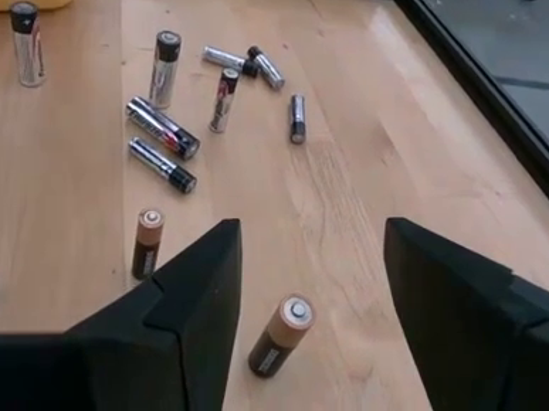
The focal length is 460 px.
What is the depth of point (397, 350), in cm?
21.9
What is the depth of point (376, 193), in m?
0.293
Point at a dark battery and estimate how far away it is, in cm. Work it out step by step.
Position in the image: (151, 119)
Edge pixels: (129, 103), (195, 153)
Size in pixels = √((195 − 129)² + (153 − 103)²) = 83 px
Actual size ≈ 5.1 cm
Depth = focal length × actual size ÷ size in pixels = 460 × 5.1 ÷ 83 = 28.3 cm
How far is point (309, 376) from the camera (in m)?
0.199
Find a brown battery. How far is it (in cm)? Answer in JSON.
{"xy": [148, 235], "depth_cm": 18.6}
